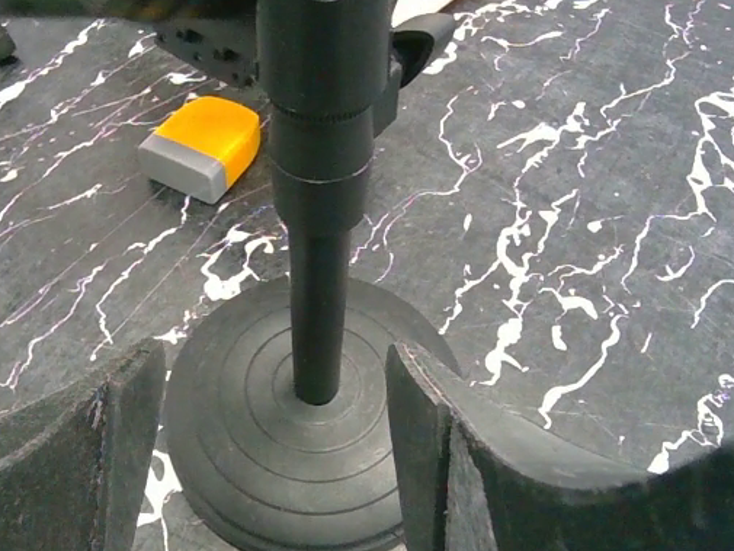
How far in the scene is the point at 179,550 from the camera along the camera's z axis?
20.6 cm

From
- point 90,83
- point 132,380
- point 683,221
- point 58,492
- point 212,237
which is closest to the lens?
point 58,492

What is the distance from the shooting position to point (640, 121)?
355 mm

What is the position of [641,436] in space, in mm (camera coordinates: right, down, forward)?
(102, 60, 245)

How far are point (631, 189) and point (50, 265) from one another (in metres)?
0.279

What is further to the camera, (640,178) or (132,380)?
(640,178)

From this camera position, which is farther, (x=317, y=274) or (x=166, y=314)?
(x=166, y=314)

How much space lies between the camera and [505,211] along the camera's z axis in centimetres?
30.9

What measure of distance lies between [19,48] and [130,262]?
0.623 feet

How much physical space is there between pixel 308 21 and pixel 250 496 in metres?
0.168

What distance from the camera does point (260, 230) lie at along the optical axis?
0.956ft

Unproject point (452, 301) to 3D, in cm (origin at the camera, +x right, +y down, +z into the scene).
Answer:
(3.6, 1.1, 27.5)

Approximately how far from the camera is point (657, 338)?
27.2 centimetres

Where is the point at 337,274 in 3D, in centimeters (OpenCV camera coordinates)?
(-0.8, 0.0, 16.2)

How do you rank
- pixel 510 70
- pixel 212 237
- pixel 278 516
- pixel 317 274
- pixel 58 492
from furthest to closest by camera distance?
pixel 510 70 → pixel 212 237 → pixel 278 516 → pixel 317 274 → pixel 58 492

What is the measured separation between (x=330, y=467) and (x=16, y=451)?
0.519ft

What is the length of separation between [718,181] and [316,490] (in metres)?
0.254

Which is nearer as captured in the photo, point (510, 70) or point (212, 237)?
point (212, 237)

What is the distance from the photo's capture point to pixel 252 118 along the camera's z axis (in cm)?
30.7

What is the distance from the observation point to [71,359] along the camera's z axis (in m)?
0.245

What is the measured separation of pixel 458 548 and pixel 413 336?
17.8cm

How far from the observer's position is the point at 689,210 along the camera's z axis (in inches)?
12.47

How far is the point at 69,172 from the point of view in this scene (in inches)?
12.02
